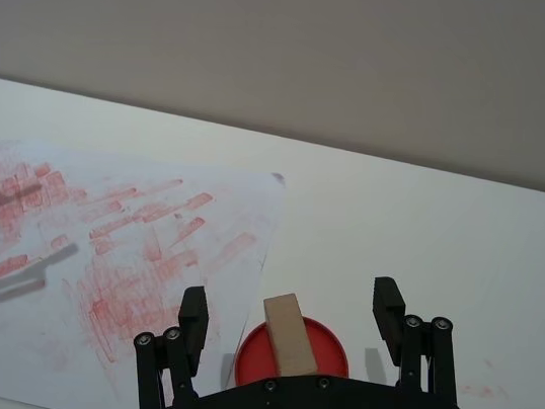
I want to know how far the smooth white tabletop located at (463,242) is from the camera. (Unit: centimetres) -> 28.2 cm.
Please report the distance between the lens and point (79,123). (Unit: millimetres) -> 389 mm.
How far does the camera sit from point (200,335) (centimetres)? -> 15.7 cm.
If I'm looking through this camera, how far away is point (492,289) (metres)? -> 0.259 m.
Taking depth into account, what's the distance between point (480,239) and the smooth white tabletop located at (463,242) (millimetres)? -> 13 mm.
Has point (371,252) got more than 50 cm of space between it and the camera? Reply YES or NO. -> NO.
